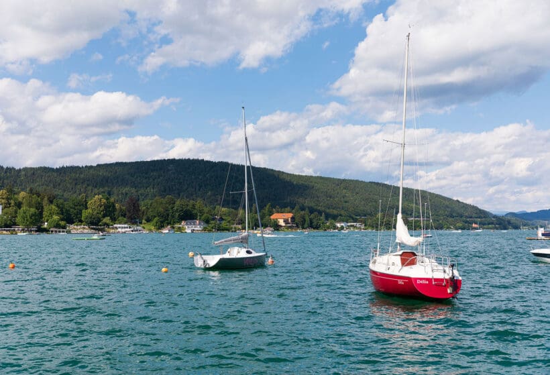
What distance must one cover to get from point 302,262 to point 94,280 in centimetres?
3385

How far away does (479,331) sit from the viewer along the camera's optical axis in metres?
26.3

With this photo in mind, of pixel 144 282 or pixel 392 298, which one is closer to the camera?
pixel 392 298

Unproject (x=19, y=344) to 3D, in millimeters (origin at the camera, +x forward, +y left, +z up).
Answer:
(23797, 14068, -8629)

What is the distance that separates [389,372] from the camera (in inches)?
763

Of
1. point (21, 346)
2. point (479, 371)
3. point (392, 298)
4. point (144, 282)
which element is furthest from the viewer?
point (144, 282)

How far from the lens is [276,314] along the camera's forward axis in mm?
31359

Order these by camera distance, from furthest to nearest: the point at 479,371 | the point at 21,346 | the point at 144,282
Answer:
the point at 144,282 > the point at 21,346 > the point at 479,371

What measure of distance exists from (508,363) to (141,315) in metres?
23.1

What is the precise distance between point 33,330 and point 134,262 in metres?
46.2

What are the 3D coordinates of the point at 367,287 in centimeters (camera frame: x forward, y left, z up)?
(4325, -928, -999)

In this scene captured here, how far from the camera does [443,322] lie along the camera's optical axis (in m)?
28.4

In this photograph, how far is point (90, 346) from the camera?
23406 millimetres

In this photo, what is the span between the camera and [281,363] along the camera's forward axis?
20500mm

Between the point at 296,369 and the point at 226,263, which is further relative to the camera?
the point at 226,263

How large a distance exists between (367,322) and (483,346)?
7266 mm

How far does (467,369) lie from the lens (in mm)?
19891

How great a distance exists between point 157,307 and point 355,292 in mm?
17808

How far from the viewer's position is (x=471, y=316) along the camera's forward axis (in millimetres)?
30297

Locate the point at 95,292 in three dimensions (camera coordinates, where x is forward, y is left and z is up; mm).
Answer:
(41375, 17151, -10002)

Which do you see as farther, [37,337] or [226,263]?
[226,263]

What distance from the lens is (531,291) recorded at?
41594mm

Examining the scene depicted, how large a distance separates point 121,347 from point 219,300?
46.4ft
